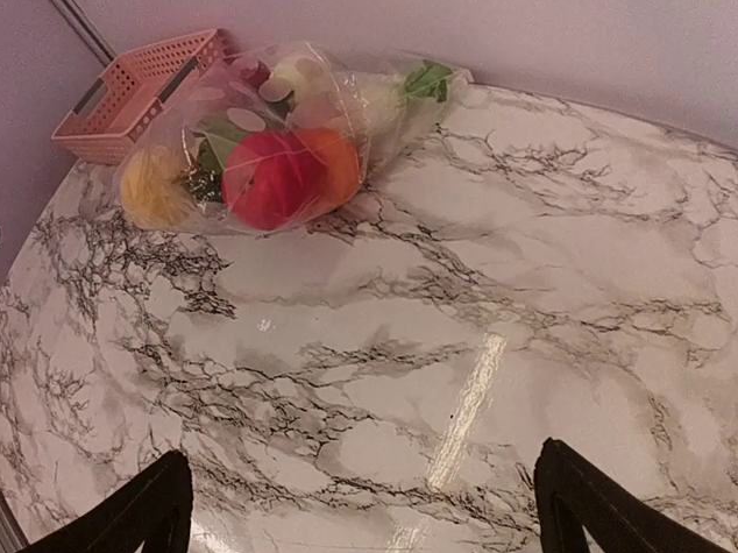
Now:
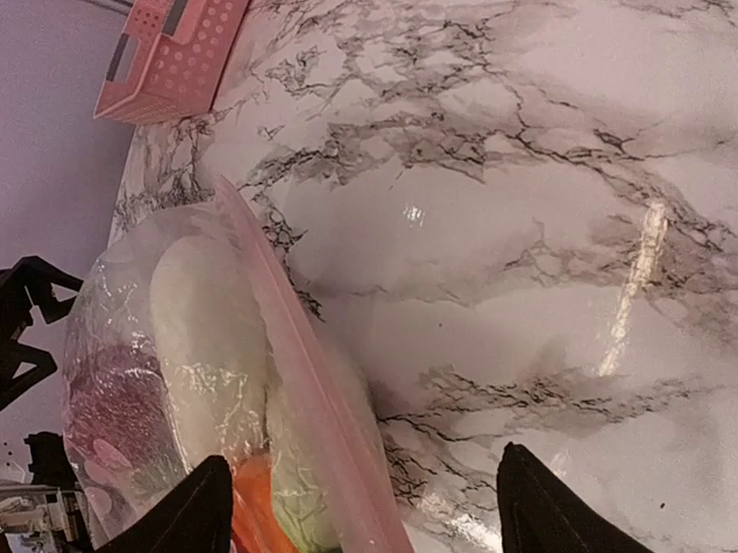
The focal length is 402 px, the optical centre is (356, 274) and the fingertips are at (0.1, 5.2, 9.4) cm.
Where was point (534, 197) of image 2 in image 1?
[379, 255]
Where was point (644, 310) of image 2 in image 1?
[433, 310]
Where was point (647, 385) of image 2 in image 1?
[435, 348]
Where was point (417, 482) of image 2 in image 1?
[292, 419]
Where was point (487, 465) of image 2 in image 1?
[340, 400]
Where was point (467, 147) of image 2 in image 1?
[347, 226]
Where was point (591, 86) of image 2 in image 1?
[422, 204]
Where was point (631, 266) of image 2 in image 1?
[427, 289]
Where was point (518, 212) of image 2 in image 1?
[369, 261]
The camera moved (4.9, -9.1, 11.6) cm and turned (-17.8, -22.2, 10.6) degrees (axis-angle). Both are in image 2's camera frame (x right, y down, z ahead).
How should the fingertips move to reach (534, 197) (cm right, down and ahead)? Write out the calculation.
Same point in image 1: (379, 255)
Lens distortion: significant, but it mostly cancels in the depth
Without the rotation = (379, 255) rotated by (17.8, 22.2, -10.6) degrees = (538, 92)
Parallax in y = 92 - 197 = -105 px
Pixels from centre = 92 - 274 = -182 px
Depth = (focal length * move down - pixels from centre * move ahead) / parallax = (402 * (-9.1) - (-182) * 11.6) / (-105) = (-3658.2 - (-2111.2)) / (-105) = -1547 / (-105) = 14.7 cm
Right of the camera ≈ 7.1 cm
Down from the camera ≈ -3.1 cm
Offset = (right, down, depth) - fingertips = (7.1, -3.1, 14.7) - (0.1, 5.2, 9.4) = (7.0, -8.3, 5.3) cm
Between the fingers? no
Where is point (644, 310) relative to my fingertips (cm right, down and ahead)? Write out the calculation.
Same point in image 1: (433, 310)
Lens distortion: significant, but it mostly cancels in the depth
Without the rotation = (433, 310) rotated by (17.8, 22.2, -10.6) degrees = (617, 143)
Parallax in y = 143 - 310 = -167 px
Pixels from centre = 143 - 274 = -131 px
Depth = (focal length * move down - pixels from centre * move ahead) / parallax = (402 * (-9.1) - (-131) * 11.6) / (-167) = (-3658.2 - (-1519.6)) / (-167) = -2138.6 / (-167) = 12.8 cm
Right of the camera ≈ 11.2 cm
Down from the camera ≈ 1.4 cm
Offset = (right, down, depth) - fingertips = (11.2, 1.4, 12.8) - (0.1, 5.2, 9.4) = (11.1, -3.8, 3.4) cm
Between the fingers? no
